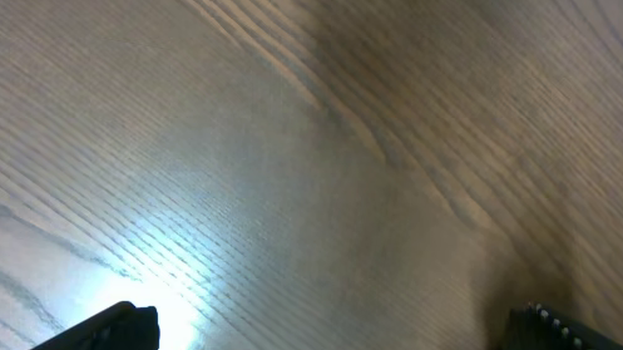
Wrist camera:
**Question:** What's the camera's distance to the point at (40, 197) in cm?
**Answer:** 29.8 cm

**Question:** Can you tell me whether the point at (8, 8) or the point at (529, 156) is closer to the camera?
**Answer:** the point at (8, 8)

**Question:** The point at (429, 182) — depth in cm?
**Answer:** 32.9 cm

**Question:** So how far away from us is the point at (486, 77) in this picture in cm?
**Answer:** 32.9 cm

